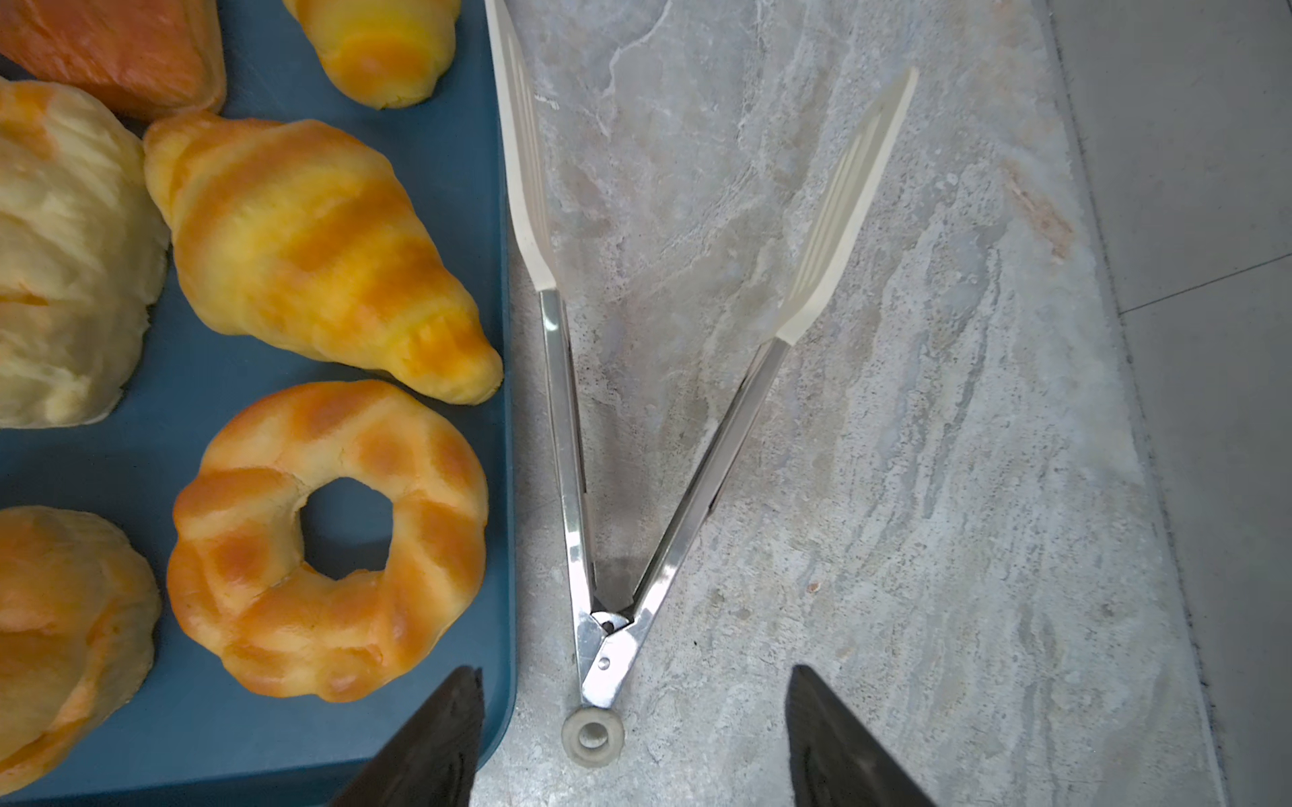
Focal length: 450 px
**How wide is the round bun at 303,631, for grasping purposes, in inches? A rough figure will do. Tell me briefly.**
Something like 4 inches.

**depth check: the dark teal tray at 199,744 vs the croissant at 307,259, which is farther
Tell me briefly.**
The dark teal tray is further away.

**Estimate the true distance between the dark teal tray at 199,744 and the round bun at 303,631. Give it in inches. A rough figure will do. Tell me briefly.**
Just about 3 inches.

